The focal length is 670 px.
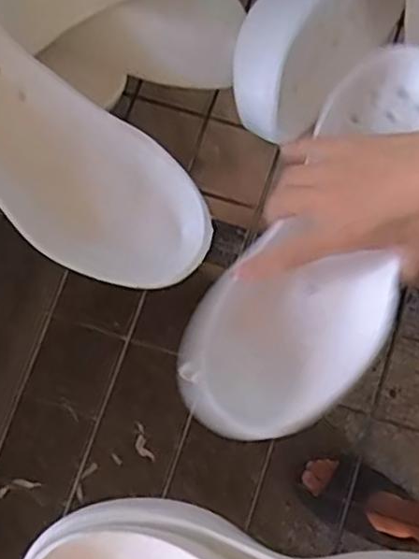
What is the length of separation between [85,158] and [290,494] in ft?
2.941

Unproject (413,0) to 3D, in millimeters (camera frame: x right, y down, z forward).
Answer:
(161, -218, 577)

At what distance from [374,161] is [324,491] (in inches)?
35.44

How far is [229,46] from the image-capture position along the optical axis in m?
0.533

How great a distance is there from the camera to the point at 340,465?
1.205 m

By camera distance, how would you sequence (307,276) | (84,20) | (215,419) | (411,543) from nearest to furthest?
(215,419), (307,276), (84,20), (411,543)

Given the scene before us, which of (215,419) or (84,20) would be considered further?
(84,20)

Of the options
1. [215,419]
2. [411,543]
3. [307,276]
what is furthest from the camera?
[411,543]

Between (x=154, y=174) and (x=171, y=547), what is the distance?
0.902ft

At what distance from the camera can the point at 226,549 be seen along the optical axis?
39.3 centimetres

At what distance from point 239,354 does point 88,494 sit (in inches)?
32.66

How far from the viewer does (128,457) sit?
1232 millimetres

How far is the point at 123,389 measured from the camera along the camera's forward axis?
1.217 m

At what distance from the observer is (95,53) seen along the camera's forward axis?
55.6cm

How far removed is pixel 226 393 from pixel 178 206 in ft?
0.483

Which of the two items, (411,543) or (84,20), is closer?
(84,20)

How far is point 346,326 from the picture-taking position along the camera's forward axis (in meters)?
0.479

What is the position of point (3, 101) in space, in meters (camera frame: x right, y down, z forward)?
(-0.152, -0.129, 0.508)

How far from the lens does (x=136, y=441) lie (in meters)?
1.231

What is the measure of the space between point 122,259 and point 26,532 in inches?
34.32

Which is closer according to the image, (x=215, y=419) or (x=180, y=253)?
(x=215, y=419)

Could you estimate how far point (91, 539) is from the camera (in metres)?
0.382

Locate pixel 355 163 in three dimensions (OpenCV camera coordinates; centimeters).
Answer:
(9.2, -7.2, 44.5)
